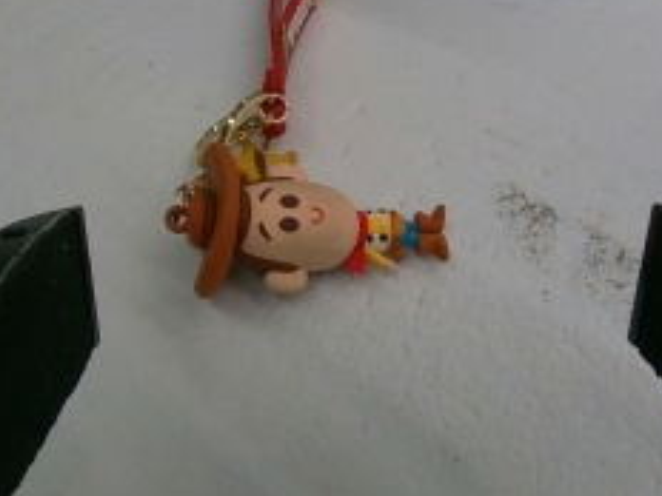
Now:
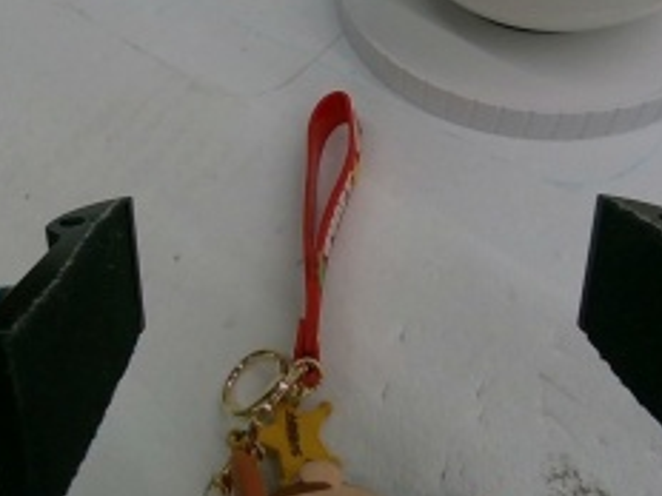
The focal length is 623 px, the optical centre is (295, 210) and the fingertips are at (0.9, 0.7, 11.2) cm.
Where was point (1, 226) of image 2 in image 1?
out of view
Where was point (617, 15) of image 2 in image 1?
out of view
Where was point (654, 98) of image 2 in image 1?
out of view
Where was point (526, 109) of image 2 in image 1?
out of view
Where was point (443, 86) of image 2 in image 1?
out of view
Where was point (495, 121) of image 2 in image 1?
out of view
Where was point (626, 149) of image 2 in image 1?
out of view
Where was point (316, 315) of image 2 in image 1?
[282, 72]
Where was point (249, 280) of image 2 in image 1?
[218, 78]
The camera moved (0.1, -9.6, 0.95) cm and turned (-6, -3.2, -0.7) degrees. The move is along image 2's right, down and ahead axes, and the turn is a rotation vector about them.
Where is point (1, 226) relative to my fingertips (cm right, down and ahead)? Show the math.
Match in image 1: out of view, so can't triangulate
Estimated depth ~ 23.0 cm
Right of the camera = (x - centre x) * depth / focal length = (1 - 295) * 23.0 / 623 = -10.9 cm
Down from the camera = (y - centre y) * depth / focal length = (226 - 210) * 23.0 / 623 = 0.6 cm
Offset = (right, down, depth) - fingertips = (-10.9, 0.6, 23.0) - (0.9, 0.7, 11.2) = (-11.8, -0.1, 11.8) cm
Between the fingers? no
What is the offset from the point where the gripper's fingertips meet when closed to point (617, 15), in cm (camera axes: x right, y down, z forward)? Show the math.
Match in image 1: out of view, so can't triangulate
Estimated depth ~ 20.5 cm
Right of the camera = (x - centre x) * depth / focal length = (617 - 295) * 20.5 / 623 = 10.6 cm
Down from the camera = (y - centre y) * depth / focal length = (15 - 210) * 20.5 / 623 = -6.4 cm
Offset = (right, down, depth) - fingertips = (10.6, -6.4, 20.5) - (0.9, 0.7, 11.2) = (9.7, -7.1, 9.3) cm
Between the fingers? no
